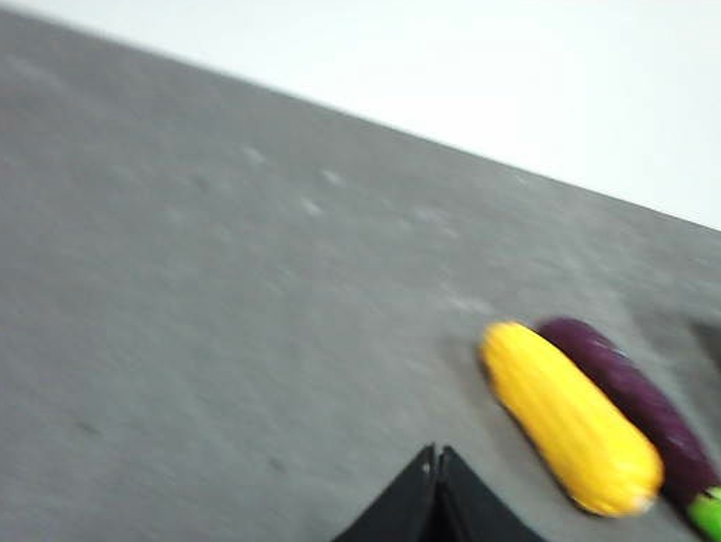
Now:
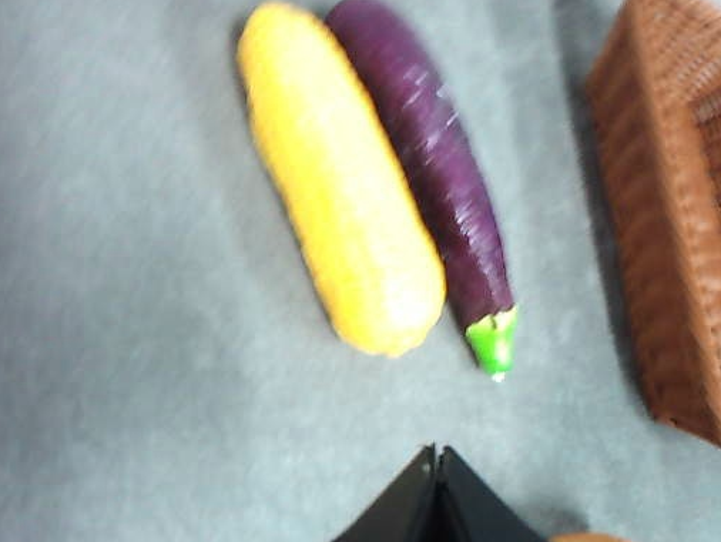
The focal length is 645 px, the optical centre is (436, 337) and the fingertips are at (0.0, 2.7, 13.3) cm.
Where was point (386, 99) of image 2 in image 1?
[583, 359]
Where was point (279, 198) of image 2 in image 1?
[518, 424]
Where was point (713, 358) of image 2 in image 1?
out of view
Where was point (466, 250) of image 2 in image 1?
[671, 445]
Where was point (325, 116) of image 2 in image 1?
[544, 363]
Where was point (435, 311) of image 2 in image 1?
[655, 475]
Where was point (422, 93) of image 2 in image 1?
[607, 351]
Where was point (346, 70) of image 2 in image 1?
[554, 349]
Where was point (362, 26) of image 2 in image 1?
[557, 326]
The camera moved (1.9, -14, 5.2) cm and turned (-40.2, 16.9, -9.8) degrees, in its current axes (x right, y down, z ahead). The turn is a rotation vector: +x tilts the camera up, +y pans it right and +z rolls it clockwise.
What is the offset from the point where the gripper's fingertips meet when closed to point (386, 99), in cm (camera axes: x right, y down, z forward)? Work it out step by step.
Same point in image 1: (583, 359)
Lens distortion: small
Corrected for the turn = (583, 359) rotated by (40.2, -16.9, 9.8) degrees = (434, -150)
Disparity in y = -150 − 99 = -249 px
Pixels from centre = -150 − 337 = -487 px
Depth = (focal length × move down − pixels from centre × move ahead) / disparity = (645 × (-14) − (-487) × 5.2) / (-249) = (-9030 − (-2532.4)) / (-249) = -6497.6 / (-249) = 26.1 cm
Right of the camera = (x − centre x) × depth / focal length = (386 − 436) × 26.1 / 645 = -2.0 cm
Down from the camera = (y − centre y) × depth / focal length = (99 − 337) × 26.1 / 645 = -9.6 cm
From the fingertips = (right, down, depth) − fingertips = (-2.0, -9.6, 26.1) − (0.0, 2.7, 13.3) = (-2.0, -12.3, 12.8) cm
Between the fingers? no
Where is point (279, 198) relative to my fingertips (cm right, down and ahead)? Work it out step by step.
Same point in image 1: (518, 424)
Lens distortion: small
Corrected for the turn = (518, 424) rotated by (40.2, -16.9, 9.8) degrees = (343, -80)
Disparity in y = -80 − 198 = -278 px
Pixels from centre = -80 − 337 = -417 px
Depth = (focal length × move down − pixels from centre × move ahead) / disparity = (645 × (-14) − (-417) × 5.2) / (-278) = (-9030 − (-2168.4)) / (-278) = -6861.6 / (-278) = 24.7 cm
Right of the camera = (x − centre x) × depth / focal length = (279 − 436) × 24.7 / 645 = -6.0 cm
Down from the camera = (y − centre y) × depth / focal length = (198 − 337) × 24.7 / 645 = -5.3 cm
From the fingertips = (right, down, depth) − fingertips = (-6.0, -5.3, 24.7) − (0.0, 2.7, 13.3) = (-6.0, -8.0, 11.4) cm
Between the fingers? no
